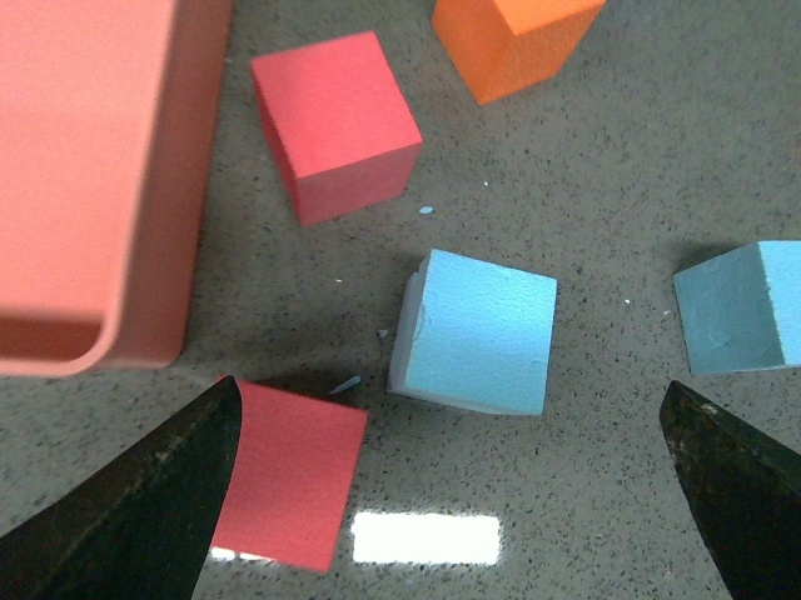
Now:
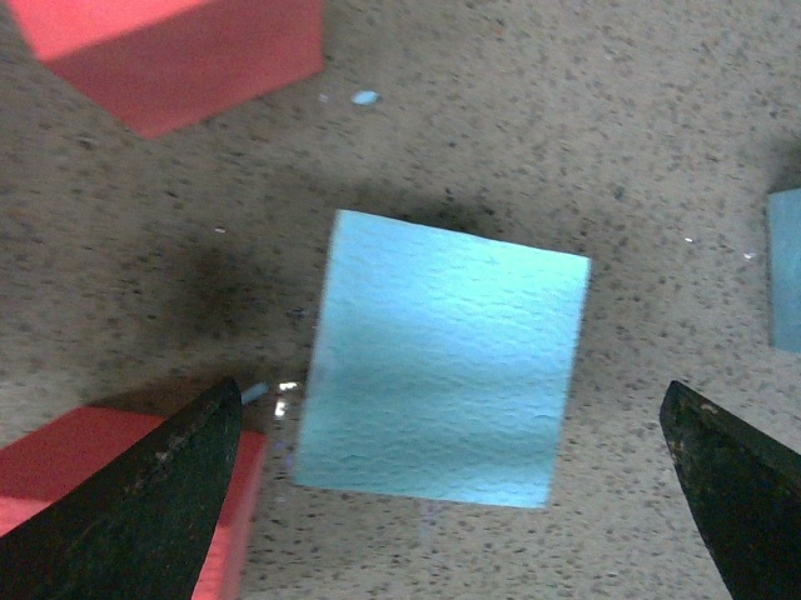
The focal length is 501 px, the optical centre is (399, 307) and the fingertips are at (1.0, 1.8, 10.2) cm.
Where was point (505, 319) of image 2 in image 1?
[514, 307]
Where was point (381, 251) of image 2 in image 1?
[451, 269]
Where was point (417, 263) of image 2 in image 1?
[469, 276]
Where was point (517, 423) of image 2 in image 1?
[523, 363]
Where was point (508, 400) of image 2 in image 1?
[518, 350]
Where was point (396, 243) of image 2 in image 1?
[459, 266]
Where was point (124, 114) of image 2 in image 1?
[304, 210]
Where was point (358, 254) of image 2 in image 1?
[440, 270]
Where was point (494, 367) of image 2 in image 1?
[510, 332]
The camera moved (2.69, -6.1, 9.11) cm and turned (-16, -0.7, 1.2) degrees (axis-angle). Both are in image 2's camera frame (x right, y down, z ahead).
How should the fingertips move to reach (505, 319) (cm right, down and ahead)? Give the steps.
In image 1: (514, 307)
Lens distortion: small
With the camera's turn undone = (514, 307) rotated by (16, 0.7, -1.2) degrees = (524, 160)
Shift in y = 160 - 319 = -159 px
Pixels from centre = 160 - 307 = -147 px
Depth = (focal length · move down - pixels from centre · move ahead) / shift = (501 · (-6.1) - (-147) · 9.11) / (-159) = (-3056.1 - (-1339.17)) / (-159) = -1716.93 / (-159) = 10.8 cm
Right of the camera = (x - centre x) · depth / focal length = (505 - 399) · 10.8 / 501 = 2.3 cm
Down from the camera = (y - centre y) · depth / focal length = (319 - 307) · 10.8 / 501 = 0.3 cm
From the fingertips = (right, down, depth) - fingertips = (2.3, 0.3, 10.8) - (1.0, 1.8, 10.2) = (1.3, -1.5, 0.6) cm
Is that point where the fingertips would close? maybe
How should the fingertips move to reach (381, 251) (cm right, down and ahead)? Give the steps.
In image 1: (451, 269)
Lens distortion: small
With the camera's turn undone = (451, 269) rotated by (16, 0.7, -1.2) degrees = (458, 120)
Shift in y = 120 - 251 = -131 px
Pixels from centre = 120 - 307 = -187 px
Depth = (focal length · move down - pixels from centre · move ahead) / shift = (501 · (-6.1) - (-187) · 9.11) / (-131) = (-3056.1 - (-1703.57)) / (-131) = -1352.53 / (-131) = 10.3 cm
Right of the camera = (x - centre x) · depth / focal length = (381 - 399) · 10.3 / 501 = -0.4 cm
Down from the camera = (y - centre y) · depth / focal length = (251 - 307) · 10.3 / 501 = -1.2 cm
From the fingertips = (right, down, depth) - fingertips = (-0.4, -1.2, 10.3) - (1.0, 1.8, 10.2) = (-1.4, -3.0, 0.1) cm
Is that point where the fingertips would close? no
